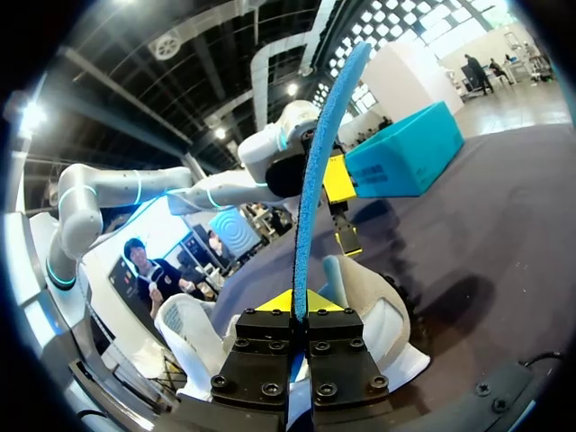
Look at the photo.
The spot at pixel <331, 226> sits 55.3 centimeters from the camera.
Along the camera's viewing axis, the spot at pixel <424, 268> is 19.3 centimeters out.
In this image, the depth of the spot at pixel <148, 229> is roughly 163.5 centimeters.
The camera's distance to the spot at pixel <208, 103> comes out to 450.4 centimeters.
distance from the spot at pixel <148, 229> to the spot at pixel <208, 103> is roughly 484.7 centimeters
The z-distance from the camera to the spot at pixel <352, 339> is 6.9 centimeters.
Measured in 3D, the distance from the spot at pixel <357, 279> to the spot at pixel <352, 339> is 5.1 centimeters.
The range offset of the spot at pixel <364, 107> beyond the spot at pixel <357, 279> is 571.9 centimeters.
